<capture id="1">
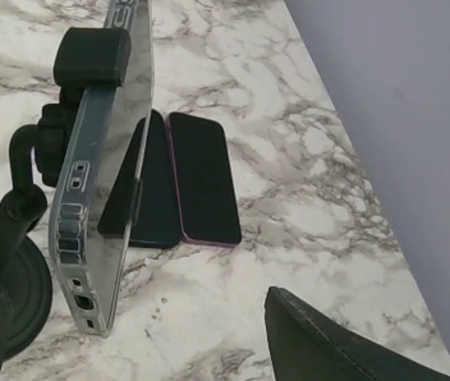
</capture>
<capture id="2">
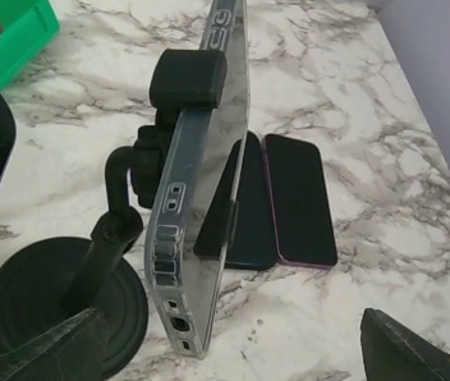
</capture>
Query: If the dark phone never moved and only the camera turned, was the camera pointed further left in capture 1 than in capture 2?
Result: no
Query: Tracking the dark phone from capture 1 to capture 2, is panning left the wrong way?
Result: yes
